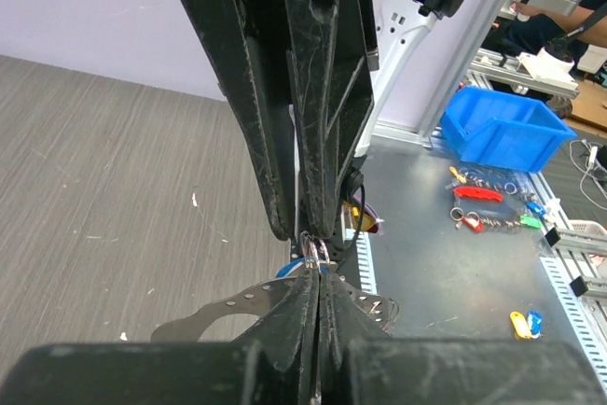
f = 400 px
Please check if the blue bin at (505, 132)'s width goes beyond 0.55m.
no

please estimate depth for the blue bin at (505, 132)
roughly 828mm

